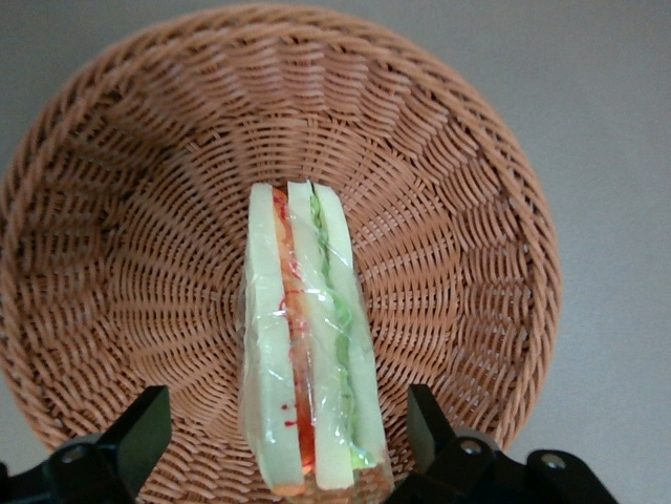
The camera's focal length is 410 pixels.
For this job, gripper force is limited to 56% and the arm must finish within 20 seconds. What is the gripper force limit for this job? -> 56%
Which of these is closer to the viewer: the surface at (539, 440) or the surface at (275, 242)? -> the surface at (275, 242)
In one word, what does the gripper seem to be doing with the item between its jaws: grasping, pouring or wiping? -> Grasping
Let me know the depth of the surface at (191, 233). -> 0.243 m
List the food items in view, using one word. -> Sandwich
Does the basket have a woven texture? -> Yes, it is woven.
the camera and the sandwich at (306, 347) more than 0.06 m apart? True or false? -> true
